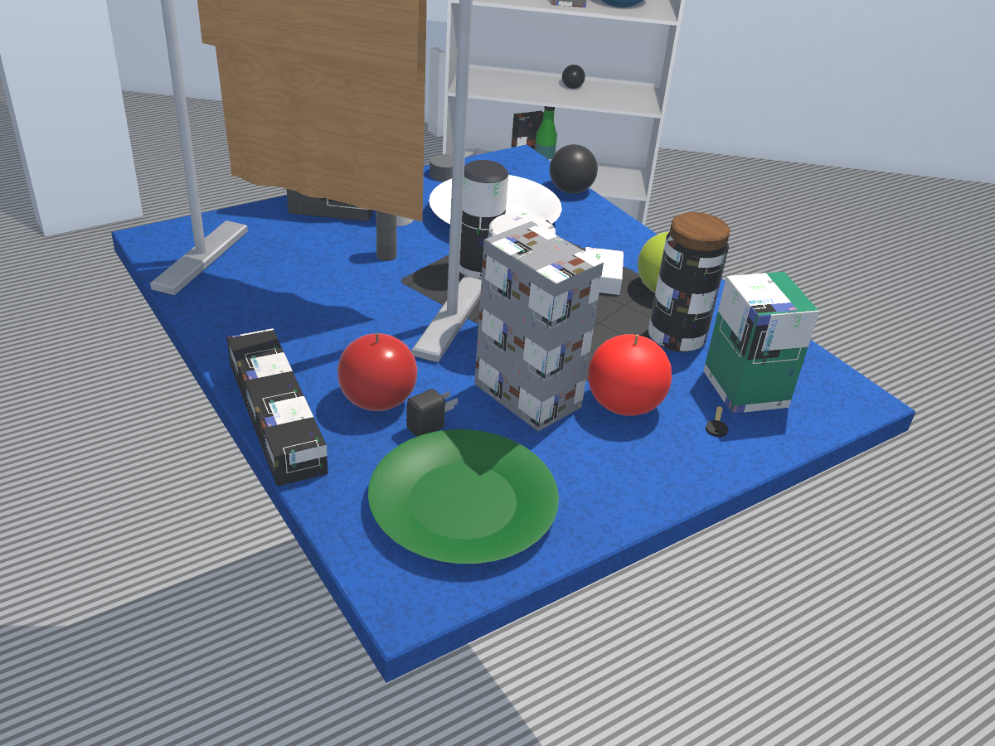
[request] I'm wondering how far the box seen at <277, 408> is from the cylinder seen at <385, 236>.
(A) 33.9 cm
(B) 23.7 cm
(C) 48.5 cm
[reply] A
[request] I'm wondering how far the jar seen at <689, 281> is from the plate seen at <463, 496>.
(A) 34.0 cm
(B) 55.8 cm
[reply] A
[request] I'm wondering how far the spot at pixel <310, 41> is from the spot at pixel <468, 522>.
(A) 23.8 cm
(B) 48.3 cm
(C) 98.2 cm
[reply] B
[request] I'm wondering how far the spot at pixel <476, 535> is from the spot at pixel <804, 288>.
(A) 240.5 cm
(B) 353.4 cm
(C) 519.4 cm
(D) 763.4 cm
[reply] A
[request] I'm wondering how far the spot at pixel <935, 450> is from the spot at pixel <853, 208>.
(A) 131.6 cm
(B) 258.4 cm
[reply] A
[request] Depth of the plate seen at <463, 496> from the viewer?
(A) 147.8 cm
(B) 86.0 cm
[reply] B
